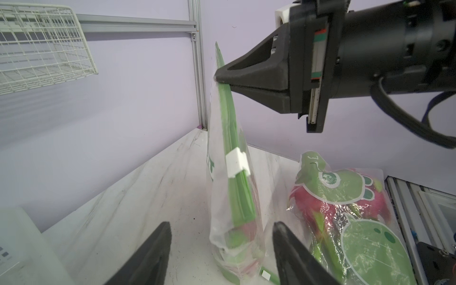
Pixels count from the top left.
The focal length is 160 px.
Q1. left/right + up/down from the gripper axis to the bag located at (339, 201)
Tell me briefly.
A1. Move 23.7cm to the right and 16.5cm down.

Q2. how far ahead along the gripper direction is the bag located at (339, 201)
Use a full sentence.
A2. Only counting the approach direction, the bag located at (339, 201) is forward of the fingertip plane by 17.8cm.

